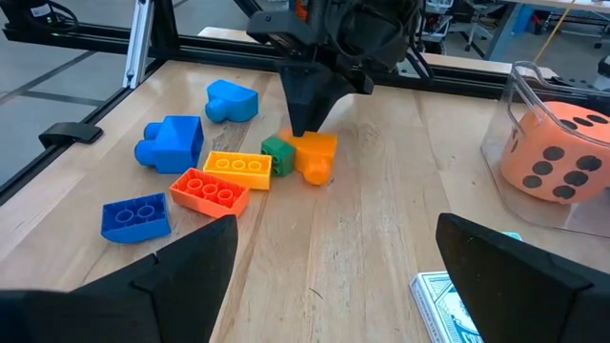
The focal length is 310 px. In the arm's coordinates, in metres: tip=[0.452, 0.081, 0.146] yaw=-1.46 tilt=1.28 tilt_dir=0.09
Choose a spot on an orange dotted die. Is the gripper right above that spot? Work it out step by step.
Orange dotted die: pixel (556, 160)
Spot straight below the gripper: below the picture
Error right in the picture ≈ 0.238 m
Error up in the picture ≈ 0.168 m
Picture right, in the arm's axes = (cos(yaw), sin(yaw)) = (cos(-1.46), sin(-1.46)) = (0.111, -0.994)
Picture up, in the arm's axes = (-sin(yaw), cos(yaw)) = (0.994, 0.111)
Move = error right × picture right + error up × picture up = 0.238 × (0.111, -0.994) + 0.168 × (0.994, 0.111) = (0.193, -0.218) m
New position = tip + move = (0.452, 0.081) + (0.193, -0.218) = (0.645, -0.137) m
Distance to move = √(0.193² + (-0.218)²) = 0.291 m
Lined up (within 0.02 m)? 0.291 ≥ 0.02, so no
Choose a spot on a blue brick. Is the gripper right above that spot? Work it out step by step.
Blue brick: pixel (134, 217)
Spot straight below the gripper: below the picture
Error right in the picture ≈ -0.146 m
Error up in the picture ≈ 0.102 m
Picture right, in the arm's axes = (cos(yaw), sin(yaw)) = (cos(-1.46), sin(-1.46)) = (0.111, -0.994)
Picture up, in the arm's axes = (-sin(yaw), cos(yaw)) = (0.994, 0.111)
Move = error right × picture right + error up × picture up = -0.146 × (0.111, -0.994) + 0.102 × (0.994, 0.111) = (0.085, 0.156) m
New position = tip + move = (0.452, 0.081) + (0.085, 0.156) = (0.537, 0.237) m
Distance to move = √(0.085² + 0.156²) = 0.178 m
Lined up (within 0.02 m)? 0.178 ≥ 0.02, so no
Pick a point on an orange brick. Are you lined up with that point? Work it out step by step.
Orange brick: pixel (202, 191)
Spot straight below the gripper: below the picture
Error right in the picture ≈ -0.099 m
Error up in the picture ≈ 0.137 m
Picture right, in the arm's axes = (cos(yaw), sin(yaw)) = (cos(-1.46), sin(-1.46)) = (0.111, -0.994)
Picture up, in the arm's axes = (-sin(yaw), cos(yaw)) = (0.994, 0.111)
Move = error right × picture right + error up × picture up = -0.099 × (0.111, -0.994) + 0.137 × (0.994, 0.111) = (0.125, 0.114) m
New position = tip + move = (0.452, 0.081) + (0.125, 0.114) = (0.577, 0.195) m
Distance to move = √(0.125² + 0.114²) = 0.169 m
Lined up (within 0.02 m)? 0.169 ≥ 0.02, so no
